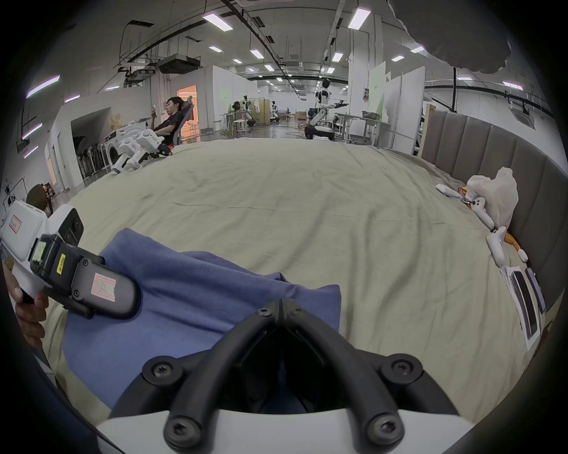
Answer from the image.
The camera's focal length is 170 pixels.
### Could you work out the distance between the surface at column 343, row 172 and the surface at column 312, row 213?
222 millimeters

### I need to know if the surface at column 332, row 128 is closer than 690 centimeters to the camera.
yes

